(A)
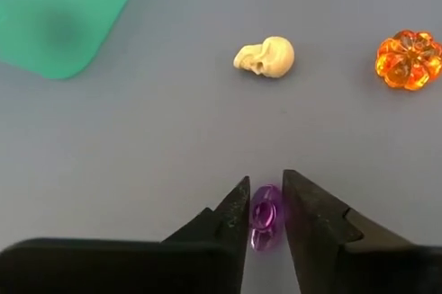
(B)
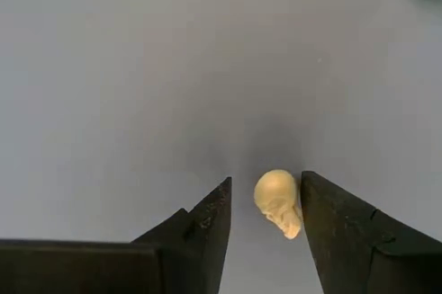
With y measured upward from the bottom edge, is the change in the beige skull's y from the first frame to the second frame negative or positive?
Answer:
negative
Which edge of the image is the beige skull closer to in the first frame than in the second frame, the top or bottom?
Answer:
top
